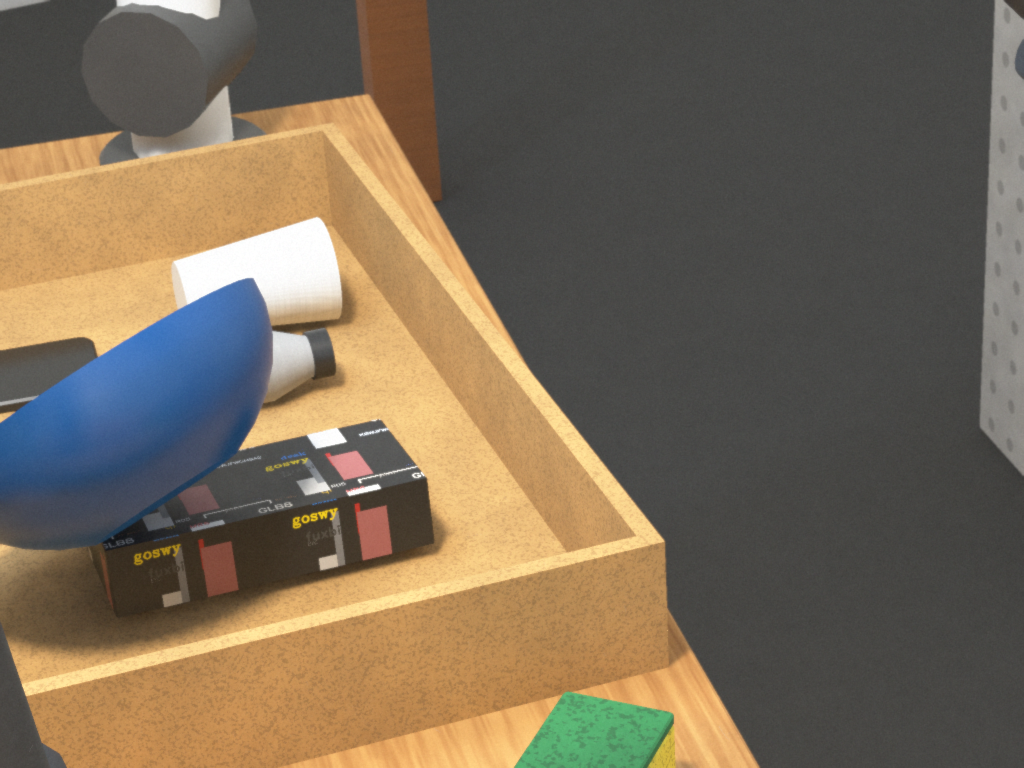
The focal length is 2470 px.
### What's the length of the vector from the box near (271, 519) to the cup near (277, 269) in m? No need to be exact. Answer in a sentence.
The box near (271, 519) and the cup near (277, 269) are 0.3 m apart.

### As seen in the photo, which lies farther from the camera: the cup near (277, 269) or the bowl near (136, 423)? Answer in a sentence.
In terms of distance to the camera, between the cup near (277, 269) and the bowl near (136, 423) the larger belongs to the cup.

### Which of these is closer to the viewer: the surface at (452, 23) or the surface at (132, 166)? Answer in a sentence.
Of the surface at (132, 166) and the surface at (452, 23), the one nearer the lens is the surface at (132, 166).

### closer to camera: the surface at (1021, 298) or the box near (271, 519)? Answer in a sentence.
Of the surface at (1021, 298) and the box near (271, 519), the lower depth value goes to the box near (271, 519).

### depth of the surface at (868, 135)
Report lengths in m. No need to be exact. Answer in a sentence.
In this image, the depth of the surface at (868, 135) is roughly 3.8 m.

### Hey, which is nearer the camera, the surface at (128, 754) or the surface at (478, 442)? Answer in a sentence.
Of the surface at (128, 754) and the surface at (478, 442), the shallower in depth is the surface at (128, 754).

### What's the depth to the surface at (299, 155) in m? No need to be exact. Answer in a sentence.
The distance from the camera to the surface at (299, 155) is 1.7 m.

